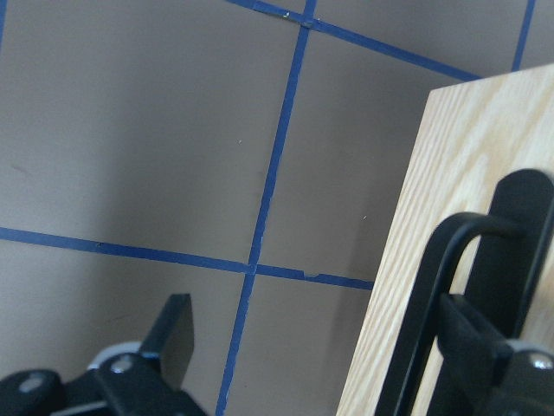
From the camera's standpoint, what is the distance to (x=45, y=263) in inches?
13.57

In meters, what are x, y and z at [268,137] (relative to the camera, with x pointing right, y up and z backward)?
(-0.014, 0.064, -0.377)

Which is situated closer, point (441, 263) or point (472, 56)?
point (441, 263)

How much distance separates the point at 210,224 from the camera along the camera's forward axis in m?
0.375

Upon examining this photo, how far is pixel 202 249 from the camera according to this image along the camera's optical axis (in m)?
0.377

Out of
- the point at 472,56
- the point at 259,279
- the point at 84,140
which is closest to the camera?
the point at 84,140

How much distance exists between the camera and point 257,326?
40.2 cm

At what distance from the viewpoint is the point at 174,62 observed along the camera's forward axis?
0.348 m

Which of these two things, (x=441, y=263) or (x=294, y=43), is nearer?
(x=441, y=263)

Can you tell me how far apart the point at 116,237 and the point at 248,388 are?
0.657 feet

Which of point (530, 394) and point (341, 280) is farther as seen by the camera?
point (341, 280)

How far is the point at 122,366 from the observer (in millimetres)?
98

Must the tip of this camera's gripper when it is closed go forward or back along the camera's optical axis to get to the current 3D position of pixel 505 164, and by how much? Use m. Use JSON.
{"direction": "forward", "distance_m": 0.032}

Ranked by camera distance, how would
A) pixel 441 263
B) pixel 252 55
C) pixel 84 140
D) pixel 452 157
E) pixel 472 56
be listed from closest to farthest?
pixel 441 263 < pixel 452 157 < pixel 84 140 < pixel 252 55 < pixel 472 56

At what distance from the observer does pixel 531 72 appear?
0.191 metres

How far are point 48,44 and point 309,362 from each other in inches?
14.81

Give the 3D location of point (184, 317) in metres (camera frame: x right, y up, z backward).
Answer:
(-0.033, -0.037, -0.133)

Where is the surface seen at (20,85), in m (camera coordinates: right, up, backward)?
(-0.210, 0.097, -0.321)

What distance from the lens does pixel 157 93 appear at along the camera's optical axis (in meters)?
0.348

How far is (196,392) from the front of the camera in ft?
1.298

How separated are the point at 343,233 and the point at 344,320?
0.093m

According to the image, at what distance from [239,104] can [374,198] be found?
0.164 metres

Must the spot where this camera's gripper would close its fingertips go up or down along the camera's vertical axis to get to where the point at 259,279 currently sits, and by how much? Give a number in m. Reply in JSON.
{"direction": "down", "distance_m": 0.032}

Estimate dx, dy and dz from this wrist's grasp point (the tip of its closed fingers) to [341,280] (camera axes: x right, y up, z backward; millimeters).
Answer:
(48, -37, -258)

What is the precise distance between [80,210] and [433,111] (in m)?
0.291

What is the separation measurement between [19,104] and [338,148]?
0.277 metres

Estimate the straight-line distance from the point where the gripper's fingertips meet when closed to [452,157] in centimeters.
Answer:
12.9
